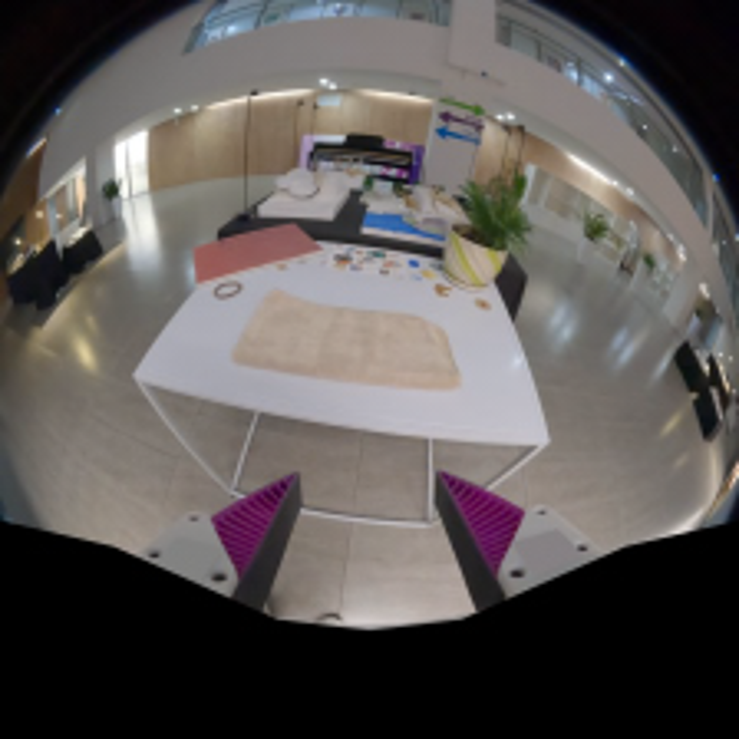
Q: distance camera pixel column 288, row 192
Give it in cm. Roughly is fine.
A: Approx. 105 cm.
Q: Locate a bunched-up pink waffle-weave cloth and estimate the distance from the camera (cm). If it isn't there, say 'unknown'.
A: unknown
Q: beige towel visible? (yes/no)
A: Yes.
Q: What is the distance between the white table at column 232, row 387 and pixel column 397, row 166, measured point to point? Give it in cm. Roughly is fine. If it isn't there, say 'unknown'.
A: Approx. 387 cm.
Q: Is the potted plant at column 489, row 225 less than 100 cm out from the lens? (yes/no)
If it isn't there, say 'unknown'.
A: Yes.
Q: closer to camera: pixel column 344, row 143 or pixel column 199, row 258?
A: Pixel column 199, row 258.
